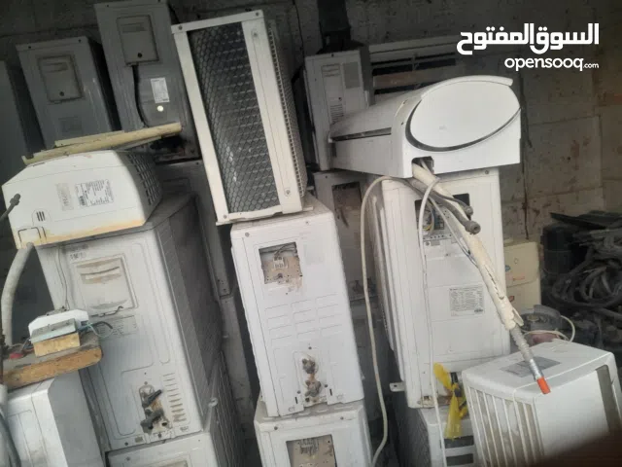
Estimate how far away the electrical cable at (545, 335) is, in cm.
130.0
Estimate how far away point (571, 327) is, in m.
1.278
